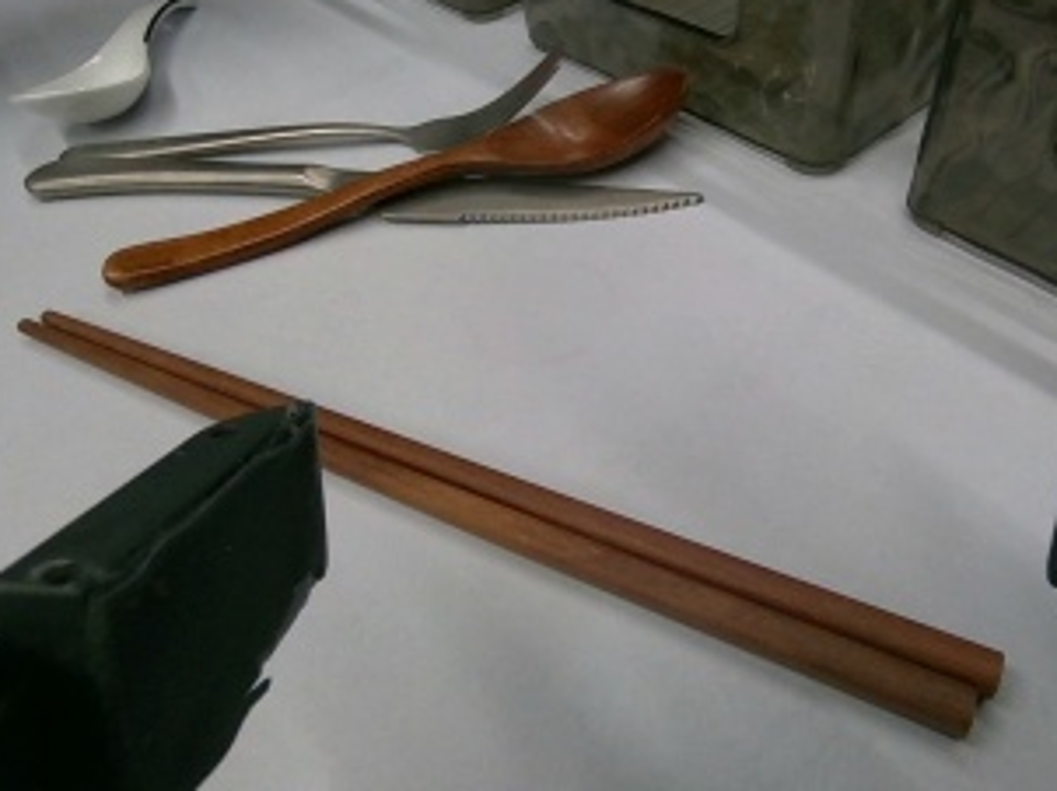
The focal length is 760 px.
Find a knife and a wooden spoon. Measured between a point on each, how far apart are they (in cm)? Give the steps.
Knife: pixel (491, 201), depth ≈ 23.1 cm
Wooden spoon: pixel (600, 124), depth ≈ 23.1 cm
Gap in the image plane ≈ 4.0 cm
Depth gap = 23.1 − 23.1 = 0.0 cm
Straight-line distance = √(gap in the image plane² + depth gap²) = √(4.0² + 0.0²) = 4.0 cm
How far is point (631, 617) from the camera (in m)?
0.142
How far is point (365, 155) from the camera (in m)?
0.260
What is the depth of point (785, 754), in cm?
12.3
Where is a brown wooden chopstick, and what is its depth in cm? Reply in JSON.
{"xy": [873, 624], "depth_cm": 13.1}
